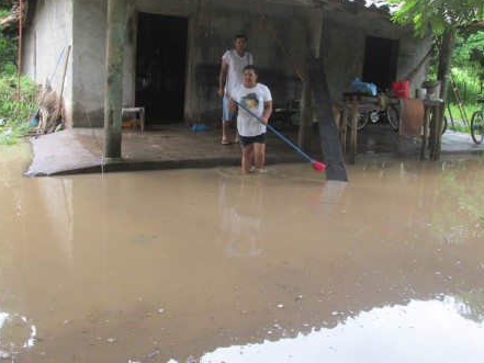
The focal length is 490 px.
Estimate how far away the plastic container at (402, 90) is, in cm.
831.2
